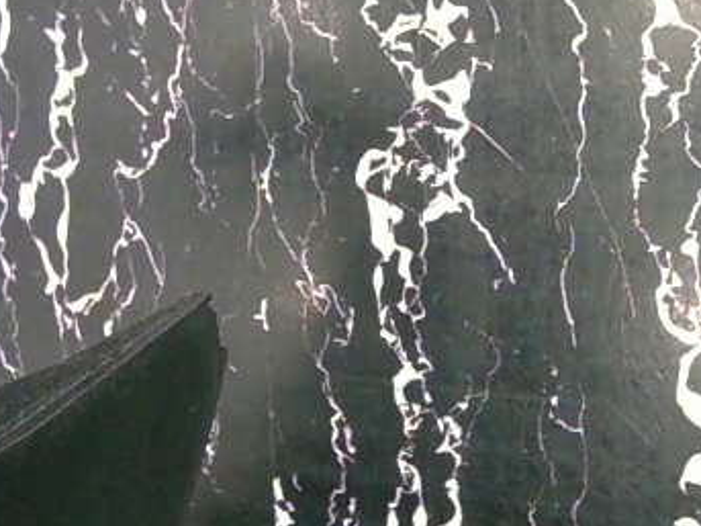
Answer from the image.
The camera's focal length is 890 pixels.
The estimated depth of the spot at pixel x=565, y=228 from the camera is 378 millimeters.
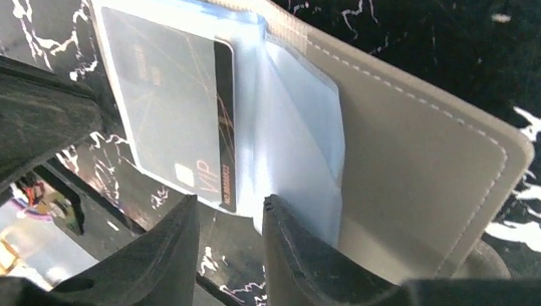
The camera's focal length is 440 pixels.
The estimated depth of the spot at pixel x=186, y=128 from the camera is 166 millimeters.
